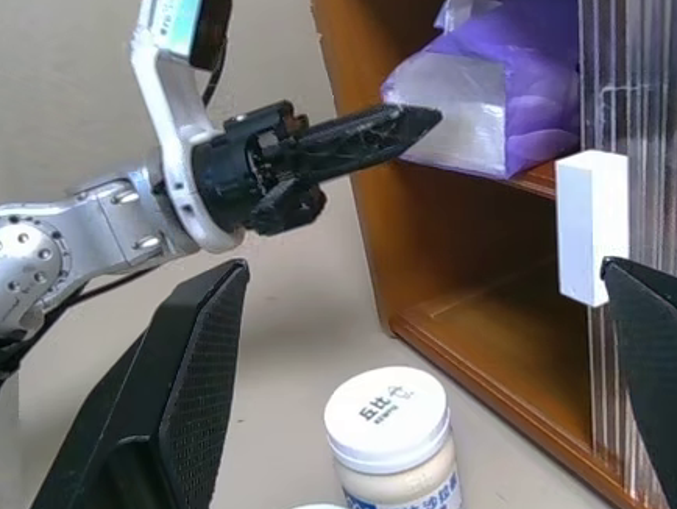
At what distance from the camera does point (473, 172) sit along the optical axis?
29.8cm

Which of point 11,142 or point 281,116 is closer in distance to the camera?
point 281,116

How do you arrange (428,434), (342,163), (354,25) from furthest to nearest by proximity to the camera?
(354,25)
(342,163)
(428,434)

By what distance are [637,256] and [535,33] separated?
11.4 centimetres

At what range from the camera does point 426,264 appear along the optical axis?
1.435 feet

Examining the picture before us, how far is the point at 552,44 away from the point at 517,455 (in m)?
0.21

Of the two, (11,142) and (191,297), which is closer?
(191,297)

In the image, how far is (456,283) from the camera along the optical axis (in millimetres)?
454

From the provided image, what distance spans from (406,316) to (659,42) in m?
0.28

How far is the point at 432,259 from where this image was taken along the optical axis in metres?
0.44

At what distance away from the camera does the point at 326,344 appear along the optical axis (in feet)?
1.53

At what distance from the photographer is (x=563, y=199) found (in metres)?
0.22

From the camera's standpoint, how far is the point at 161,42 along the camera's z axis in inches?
11.34

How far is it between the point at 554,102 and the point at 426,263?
18.4 centimetres

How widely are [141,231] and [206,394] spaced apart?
24.9cm

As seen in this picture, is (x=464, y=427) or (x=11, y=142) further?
(x=11, y=142)

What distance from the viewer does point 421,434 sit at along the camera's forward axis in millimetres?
242

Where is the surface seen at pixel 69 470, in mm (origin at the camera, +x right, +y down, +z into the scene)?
(-28, 23, 67)

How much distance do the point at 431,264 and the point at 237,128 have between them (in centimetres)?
19.4

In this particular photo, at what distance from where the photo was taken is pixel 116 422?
0.235ft

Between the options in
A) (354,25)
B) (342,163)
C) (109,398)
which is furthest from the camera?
(354,25)

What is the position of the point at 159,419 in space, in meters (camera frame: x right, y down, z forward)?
(-0.020, 0.019, 0.072)

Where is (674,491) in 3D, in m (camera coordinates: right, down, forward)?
(0.045, 0.032, 0.080)
